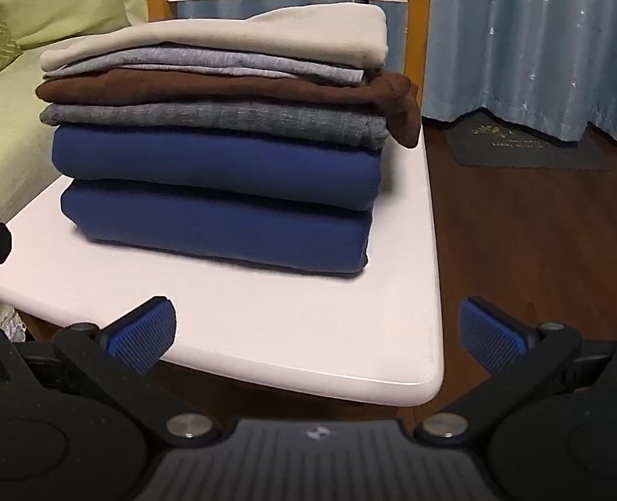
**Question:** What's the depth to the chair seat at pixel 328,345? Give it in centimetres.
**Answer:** 26.7

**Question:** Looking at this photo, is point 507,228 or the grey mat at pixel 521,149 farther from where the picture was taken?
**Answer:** grey mat at pixel 521,149

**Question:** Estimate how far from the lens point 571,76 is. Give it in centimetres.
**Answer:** 95.3

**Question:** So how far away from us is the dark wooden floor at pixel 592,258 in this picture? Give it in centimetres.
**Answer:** 80.1

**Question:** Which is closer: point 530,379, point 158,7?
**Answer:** point 530,379

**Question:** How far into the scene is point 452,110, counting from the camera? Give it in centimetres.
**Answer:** 114.4

